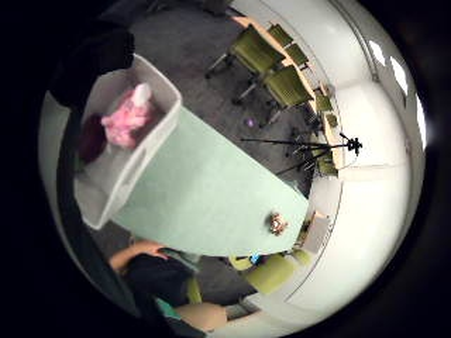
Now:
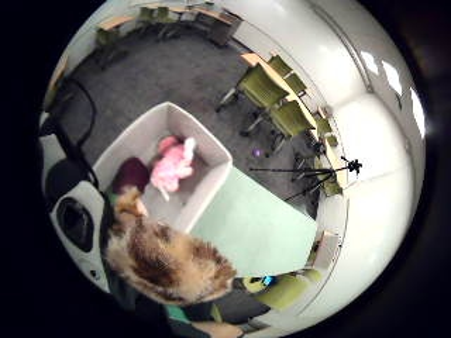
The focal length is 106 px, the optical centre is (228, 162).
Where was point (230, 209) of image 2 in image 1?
[212, 168]
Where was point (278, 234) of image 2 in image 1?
[267, 202]
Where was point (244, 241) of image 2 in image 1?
[229, 207]
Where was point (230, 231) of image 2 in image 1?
[212, 195]
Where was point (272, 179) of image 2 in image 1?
[265, 152]
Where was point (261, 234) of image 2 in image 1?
[248, 200]
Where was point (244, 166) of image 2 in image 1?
[234, 136]
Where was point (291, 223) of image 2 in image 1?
[281, 191]
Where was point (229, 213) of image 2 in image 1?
[210, 173]
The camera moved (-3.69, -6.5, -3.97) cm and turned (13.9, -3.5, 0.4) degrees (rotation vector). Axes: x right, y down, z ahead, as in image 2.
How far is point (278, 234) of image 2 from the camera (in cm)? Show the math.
In image 1: (267, 202)
Lens distortion: too large to triangulate
Depth by eye ≈ 39.7 cm
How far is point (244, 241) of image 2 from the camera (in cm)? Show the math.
In image 1: (229, 207)
Lens distortion: too large to triangulate
Depth by eye ≈ 33.9 cm
